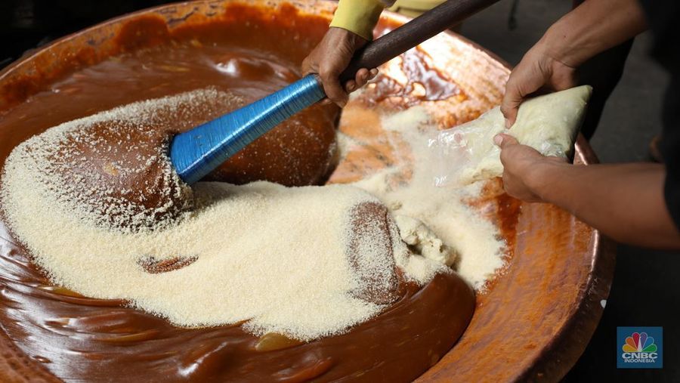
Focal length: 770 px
(1) How much jaw opening does the blue ridged handle require in mm? Digits only.
Solution: 50
(2) What's the depth of the blue ridged handle in this frame in mm? Digits only.
Solution: 1059
